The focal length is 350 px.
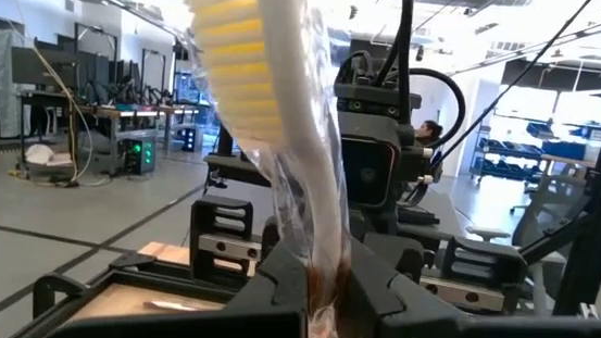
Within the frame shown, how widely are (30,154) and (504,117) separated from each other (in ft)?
19.172

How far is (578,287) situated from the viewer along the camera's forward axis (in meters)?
0.523

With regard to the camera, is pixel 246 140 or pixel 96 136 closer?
pixel 246 140

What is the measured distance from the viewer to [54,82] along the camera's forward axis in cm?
386.0

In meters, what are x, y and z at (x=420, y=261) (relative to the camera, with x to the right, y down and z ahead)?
(0.059, 0.046, 0.176)

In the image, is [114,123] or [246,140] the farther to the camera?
[114,123]

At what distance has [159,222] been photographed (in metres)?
3.141

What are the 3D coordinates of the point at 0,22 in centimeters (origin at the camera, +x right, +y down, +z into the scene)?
(-426.0, -208.2, 481.1)

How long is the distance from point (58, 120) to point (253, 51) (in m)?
5.273

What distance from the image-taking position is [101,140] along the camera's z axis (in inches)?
175.11

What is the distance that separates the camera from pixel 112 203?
3.392 metres

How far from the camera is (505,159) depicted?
4682 millimetres

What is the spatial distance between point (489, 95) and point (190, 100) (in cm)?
428.7

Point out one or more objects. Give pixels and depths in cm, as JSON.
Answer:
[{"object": "wrapped handle", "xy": [316, 241], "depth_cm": 8.3}]

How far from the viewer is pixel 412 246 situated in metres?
0.176

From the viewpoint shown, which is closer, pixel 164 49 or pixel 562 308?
pixel 562 308

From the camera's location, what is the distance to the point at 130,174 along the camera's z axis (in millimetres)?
4564

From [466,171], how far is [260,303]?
17.613 feet
